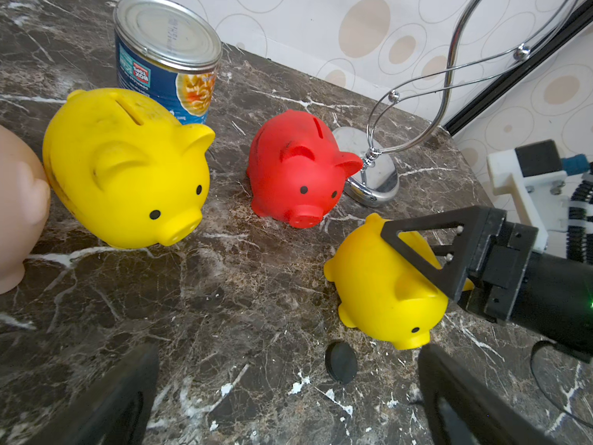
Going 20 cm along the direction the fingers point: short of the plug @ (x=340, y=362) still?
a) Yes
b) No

b

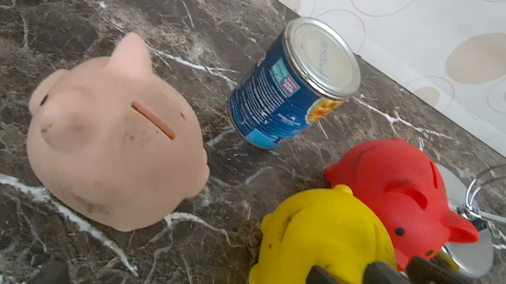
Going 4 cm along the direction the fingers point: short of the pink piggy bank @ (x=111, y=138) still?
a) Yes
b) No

a

